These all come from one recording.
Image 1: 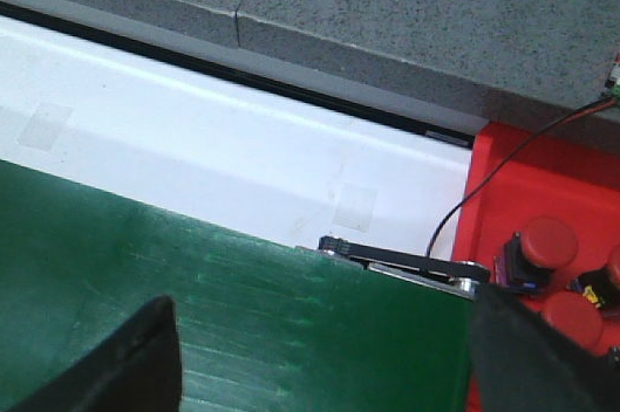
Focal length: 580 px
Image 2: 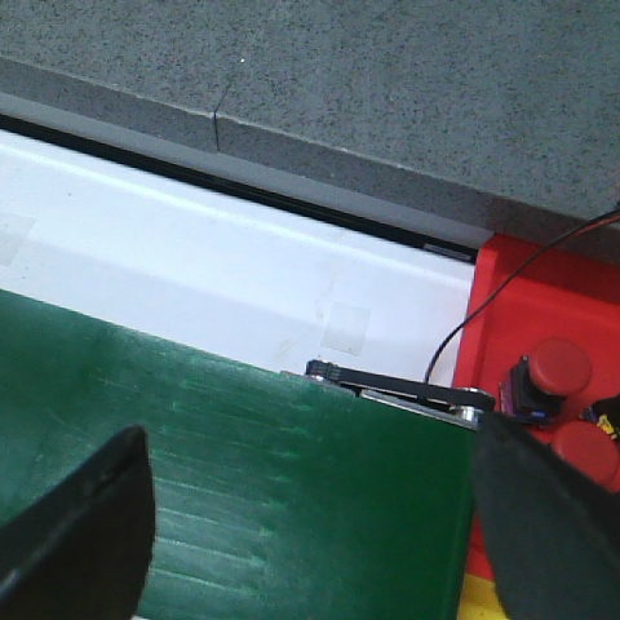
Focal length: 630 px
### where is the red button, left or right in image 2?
Right.

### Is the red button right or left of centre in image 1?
Right.

